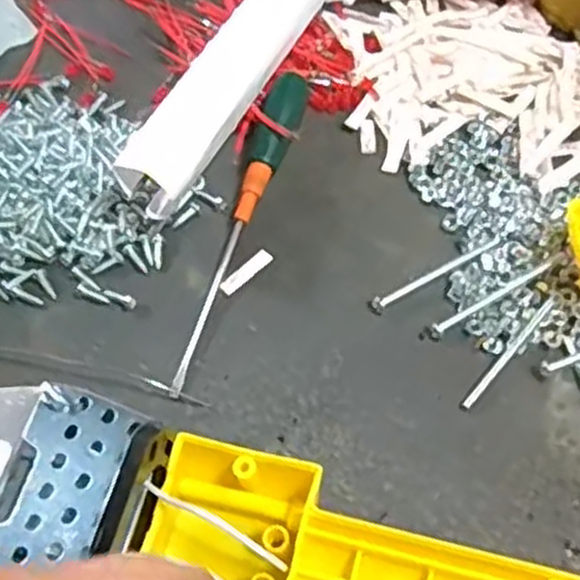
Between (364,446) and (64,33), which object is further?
(64,33)

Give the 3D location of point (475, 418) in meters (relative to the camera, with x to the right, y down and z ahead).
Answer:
(0.063, 0.044, 0.273)

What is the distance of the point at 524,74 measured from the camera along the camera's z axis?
0.349 meters

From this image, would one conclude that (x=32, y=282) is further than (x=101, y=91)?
No

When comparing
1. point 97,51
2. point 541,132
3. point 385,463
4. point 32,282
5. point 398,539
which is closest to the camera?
point 398,539

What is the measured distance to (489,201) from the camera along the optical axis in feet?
1.059

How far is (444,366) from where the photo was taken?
28.6 cm

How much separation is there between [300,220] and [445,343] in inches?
3.02

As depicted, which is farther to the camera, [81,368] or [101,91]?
[101,91]

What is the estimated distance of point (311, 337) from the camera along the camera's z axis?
0.295 metres

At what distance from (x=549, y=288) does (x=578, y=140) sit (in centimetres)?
7.5

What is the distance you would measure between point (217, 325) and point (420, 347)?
76mm

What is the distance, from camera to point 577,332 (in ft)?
0.955

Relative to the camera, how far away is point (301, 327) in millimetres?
298

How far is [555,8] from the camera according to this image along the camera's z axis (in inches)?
14.40

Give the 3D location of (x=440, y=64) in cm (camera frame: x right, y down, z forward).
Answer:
(6.7, -10.0, 35.4)

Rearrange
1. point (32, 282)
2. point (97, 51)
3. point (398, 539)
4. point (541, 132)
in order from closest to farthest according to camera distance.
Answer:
point (398, 539)
point (32, 282)
point (541, 132)
point (97, 51)

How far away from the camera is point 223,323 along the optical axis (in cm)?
29.6

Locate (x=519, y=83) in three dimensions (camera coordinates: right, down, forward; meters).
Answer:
(0.100, -0.090, 0.348)

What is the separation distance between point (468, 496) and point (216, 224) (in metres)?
0.141

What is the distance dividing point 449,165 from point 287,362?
4.43 inches

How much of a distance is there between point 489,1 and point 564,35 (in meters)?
0.042

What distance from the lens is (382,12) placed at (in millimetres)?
379
